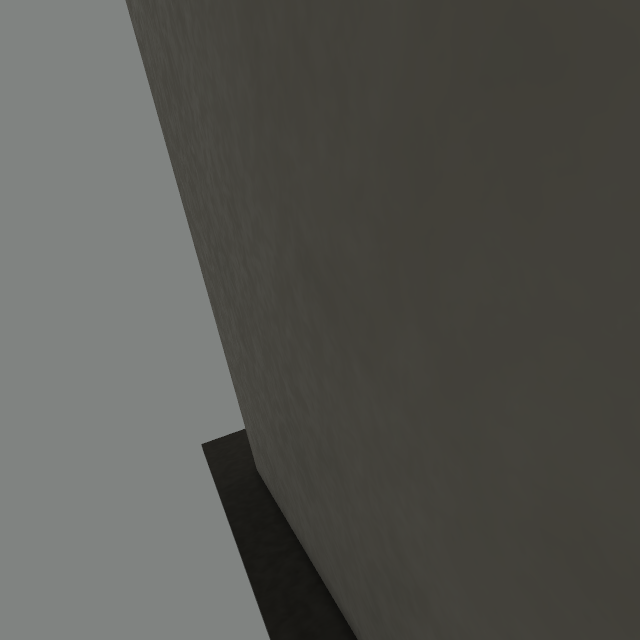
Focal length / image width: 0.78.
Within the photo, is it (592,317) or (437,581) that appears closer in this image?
(592,317)

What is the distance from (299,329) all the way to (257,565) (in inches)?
42.75

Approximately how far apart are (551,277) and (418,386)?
254 mm

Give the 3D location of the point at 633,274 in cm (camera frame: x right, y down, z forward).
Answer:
(17.4, -2.5, 27.9)

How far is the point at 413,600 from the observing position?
2.584 feet

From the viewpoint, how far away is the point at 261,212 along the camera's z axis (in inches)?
38.70

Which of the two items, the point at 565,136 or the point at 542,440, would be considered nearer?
the point at 565,136

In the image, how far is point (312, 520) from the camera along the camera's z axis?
1406 millimetres

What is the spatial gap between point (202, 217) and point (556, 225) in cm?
154.7

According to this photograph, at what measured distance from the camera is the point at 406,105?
1.422ft

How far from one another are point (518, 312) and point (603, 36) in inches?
7.19

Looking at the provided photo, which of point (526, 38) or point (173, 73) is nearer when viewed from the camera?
point (526, 38)

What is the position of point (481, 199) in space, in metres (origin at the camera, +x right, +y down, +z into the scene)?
(0.121, -0.090, 0.378)

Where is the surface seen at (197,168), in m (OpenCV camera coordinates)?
(-0.376, -0.464, 1.542)

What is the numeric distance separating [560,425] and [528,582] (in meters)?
0.194

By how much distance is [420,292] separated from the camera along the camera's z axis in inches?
19.70

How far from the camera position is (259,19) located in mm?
701

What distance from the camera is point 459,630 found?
0.650 meters

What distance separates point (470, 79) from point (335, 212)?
304 mm

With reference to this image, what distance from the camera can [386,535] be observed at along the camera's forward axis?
0.822 metres

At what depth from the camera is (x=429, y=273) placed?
0.475 m

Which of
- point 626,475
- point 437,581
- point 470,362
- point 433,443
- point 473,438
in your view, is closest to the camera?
point 626,475

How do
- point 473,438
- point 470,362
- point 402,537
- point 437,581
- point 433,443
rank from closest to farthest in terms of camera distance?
point 470,362 < point 473,438 < point 433,443 < point 437,581 < point 402,537
